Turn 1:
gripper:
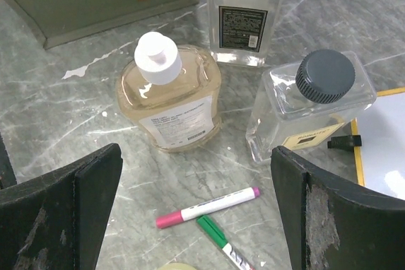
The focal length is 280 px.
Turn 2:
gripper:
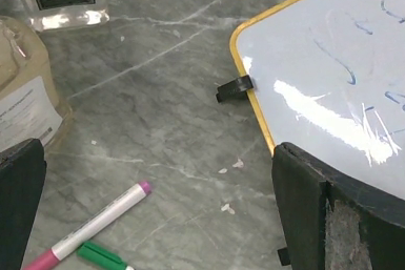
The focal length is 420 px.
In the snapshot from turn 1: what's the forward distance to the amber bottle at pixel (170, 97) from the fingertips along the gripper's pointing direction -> Roughly 6.5 centimetres.
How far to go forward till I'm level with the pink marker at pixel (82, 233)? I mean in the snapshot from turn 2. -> Roughly 4.5 centimetres.
